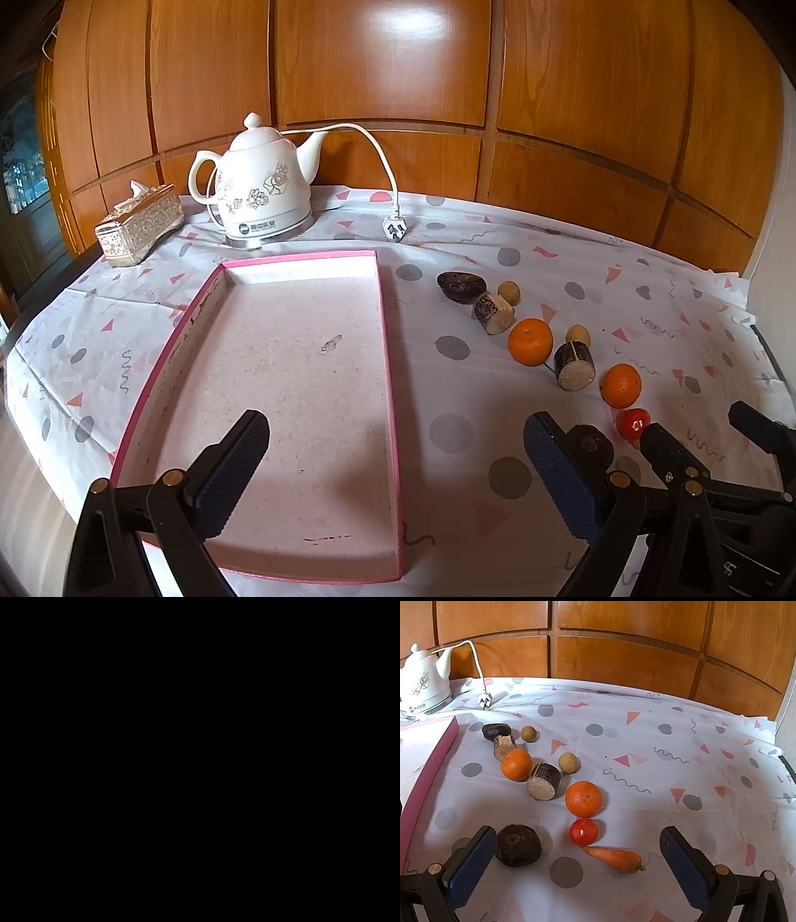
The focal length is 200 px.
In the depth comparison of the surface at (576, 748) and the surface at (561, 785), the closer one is the surface at (561, 785).
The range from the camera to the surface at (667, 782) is 27cm.
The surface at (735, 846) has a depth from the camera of 19cm.
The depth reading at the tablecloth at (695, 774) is 29cm.
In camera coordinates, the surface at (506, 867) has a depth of 15cm.
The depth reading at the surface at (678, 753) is 33cm.
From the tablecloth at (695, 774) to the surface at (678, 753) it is 5cm.
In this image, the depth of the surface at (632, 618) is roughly 37cm.
